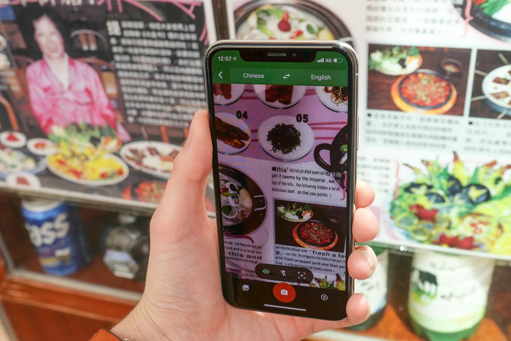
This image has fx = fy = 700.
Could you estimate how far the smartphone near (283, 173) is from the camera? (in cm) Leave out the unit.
36.1
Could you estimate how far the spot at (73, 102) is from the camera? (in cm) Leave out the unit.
47.7
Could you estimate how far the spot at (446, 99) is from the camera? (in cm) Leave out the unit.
39.6
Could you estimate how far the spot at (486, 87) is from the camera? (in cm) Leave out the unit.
38.6
